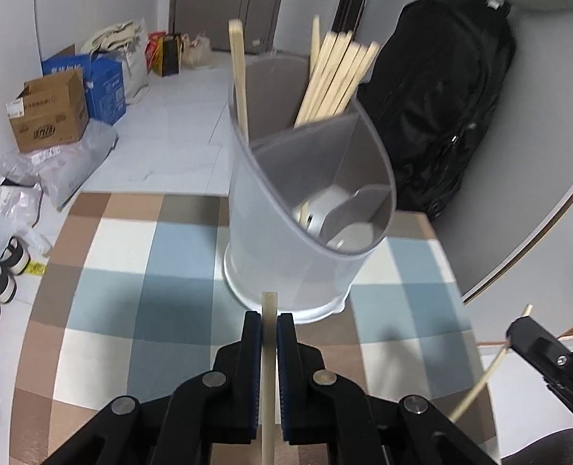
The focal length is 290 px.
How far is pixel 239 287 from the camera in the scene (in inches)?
8.88

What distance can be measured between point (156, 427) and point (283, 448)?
151 mm

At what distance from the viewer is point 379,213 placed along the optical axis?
0.194m

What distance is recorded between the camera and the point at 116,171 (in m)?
0.889

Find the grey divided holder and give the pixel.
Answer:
(305,222)

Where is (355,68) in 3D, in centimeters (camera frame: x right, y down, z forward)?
(4.9, -11.5, 17.8)

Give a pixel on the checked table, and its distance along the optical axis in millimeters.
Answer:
(116, 307), 207 millimeters

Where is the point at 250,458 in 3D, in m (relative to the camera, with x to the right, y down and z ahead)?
(-0.022, 0.154, 0.155)

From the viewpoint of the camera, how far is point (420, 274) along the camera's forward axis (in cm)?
30.2

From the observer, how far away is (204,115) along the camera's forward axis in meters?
1.235

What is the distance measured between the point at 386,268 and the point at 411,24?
0.381 metres

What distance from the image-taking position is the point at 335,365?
0.716 ft

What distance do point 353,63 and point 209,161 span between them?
0.909 metres

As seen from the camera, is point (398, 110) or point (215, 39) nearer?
point (398, 110)

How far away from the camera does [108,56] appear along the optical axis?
0.916 meters

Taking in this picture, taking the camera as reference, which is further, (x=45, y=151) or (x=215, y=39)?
(x=215, y=39)

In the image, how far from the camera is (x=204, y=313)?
22.5 cm

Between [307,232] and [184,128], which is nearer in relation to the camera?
[307,232]

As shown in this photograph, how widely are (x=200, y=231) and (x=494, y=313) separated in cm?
46.5

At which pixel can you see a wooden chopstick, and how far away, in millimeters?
(268, 402), 108 millimeters
